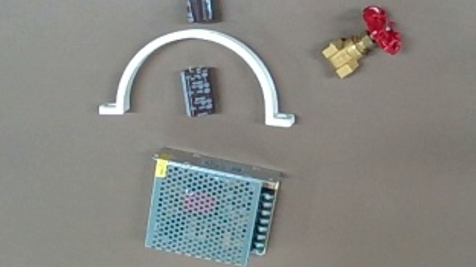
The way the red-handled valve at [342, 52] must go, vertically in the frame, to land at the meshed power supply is down.
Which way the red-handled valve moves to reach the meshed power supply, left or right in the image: left.
